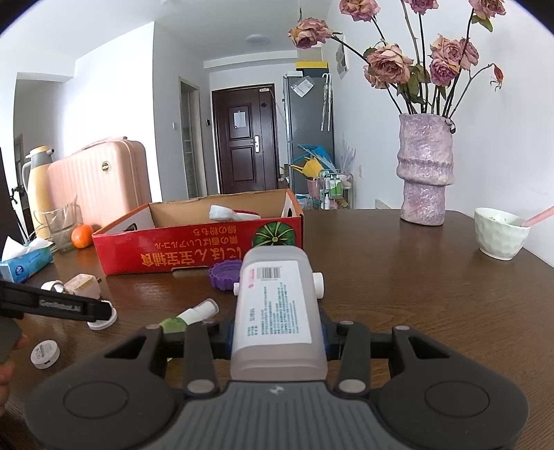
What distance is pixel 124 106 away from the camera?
224.4 cm

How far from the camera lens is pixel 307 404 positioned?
0.163ft

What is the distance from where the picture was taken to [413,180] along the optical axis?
0.48 m

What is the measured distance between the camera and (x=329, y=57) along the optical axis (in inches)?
93.31

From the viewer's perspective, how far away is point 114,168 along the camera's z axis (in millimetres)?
491

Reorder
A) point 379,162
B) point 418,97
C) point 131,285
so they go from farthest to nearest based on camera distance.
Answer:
point 379,162
point 418,97
point 131,285

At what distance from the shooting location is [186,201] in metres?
0.54

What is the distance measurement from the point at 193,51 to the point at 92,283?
4.40 metres

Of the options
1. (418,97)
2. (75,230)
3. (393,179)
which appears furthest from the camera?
(393,179)

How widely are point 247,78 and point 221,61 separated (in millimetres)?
592

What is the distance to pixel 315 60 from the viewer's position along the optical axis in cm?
291.1

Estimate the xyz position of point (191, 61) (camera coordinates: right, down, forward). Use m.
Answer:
(-1.370, -3.007, 3.126)

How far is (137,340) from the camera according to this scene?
77mm

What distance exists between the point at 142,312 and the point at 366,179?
168.2 cm

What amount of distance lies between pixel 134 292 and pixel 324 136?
9.671 feet

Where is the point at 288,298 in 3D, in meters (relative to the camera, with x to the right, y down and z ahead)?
(0.004, 0.020, 0.108)

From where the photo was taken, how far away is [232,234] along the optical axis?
33.5 centimetres

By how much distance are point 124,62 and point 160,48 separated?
46.5cm

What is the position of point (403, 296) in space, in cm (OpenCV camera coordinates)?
(14.3, 5.3, 26.8)

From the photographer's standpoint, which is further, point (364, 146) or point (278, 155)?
point (278, 155)

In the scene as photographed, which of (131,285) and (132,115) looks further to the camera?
(132,115)

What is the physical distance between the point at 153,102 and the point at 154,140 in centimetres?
44.3

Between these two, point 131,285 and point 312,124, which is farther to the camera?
point 312,124
